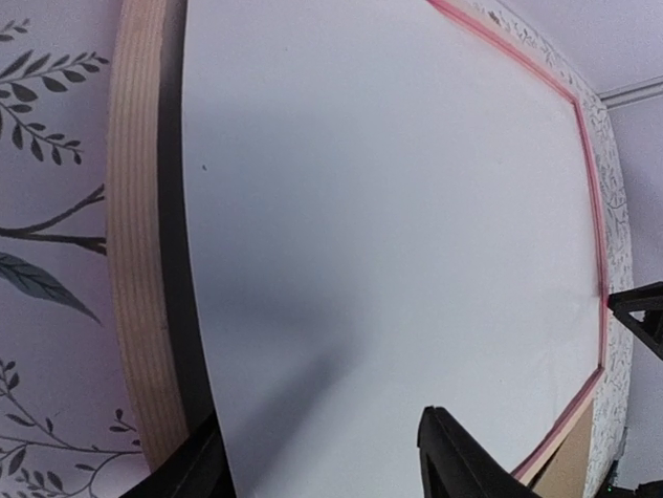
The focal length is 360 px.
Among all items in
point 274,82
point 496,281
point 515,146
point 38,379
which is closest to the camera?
point 38,379

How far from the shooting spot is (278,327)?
111 mm

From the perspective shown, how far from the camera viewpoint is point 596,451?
1.236ft

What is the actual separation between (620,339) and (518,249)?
44.5 cm

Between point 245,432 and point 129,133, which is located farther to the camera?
point 245,432

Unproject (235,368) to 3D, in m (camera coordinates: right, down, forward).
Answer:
(-0.029, 0.036, 0.102)

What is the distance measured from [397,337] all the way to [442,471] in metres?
0.069

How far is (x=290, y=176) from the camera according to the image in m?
0.118

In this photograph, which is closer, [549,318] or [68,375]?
[68,375]

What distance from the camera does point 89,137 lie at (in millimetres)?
88

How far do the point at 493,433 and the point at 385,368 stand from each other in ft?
0.357

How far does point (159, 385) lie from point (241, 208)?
0.058m

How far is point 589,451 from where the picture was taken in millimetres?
332

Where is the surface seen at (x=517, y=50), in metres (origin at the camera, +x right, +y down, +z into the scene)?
(0.148, -0.156, 0.226)

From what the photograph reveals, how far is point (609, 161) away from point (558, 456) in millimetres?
463

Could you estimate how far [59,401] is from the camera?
0.077 m

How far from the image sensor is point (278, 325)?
111 millimetres

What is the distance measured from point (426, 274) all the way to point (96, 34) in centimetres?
16.1

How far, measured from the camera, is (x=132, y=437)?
3.48 inches

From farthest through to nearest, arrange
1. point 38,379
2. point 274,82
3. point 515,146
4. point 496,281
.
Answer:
1. point 515,146
2. point 496,281
3. point 274,82
4. point 38,379

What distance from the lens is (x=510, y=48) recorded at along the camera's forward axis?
0.731ft

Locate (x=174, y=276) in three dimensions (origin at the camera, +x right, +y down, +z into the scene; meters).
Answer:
(-0.045, 0.008, 0.096)

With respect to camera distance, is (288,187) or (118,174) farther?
(288,187)
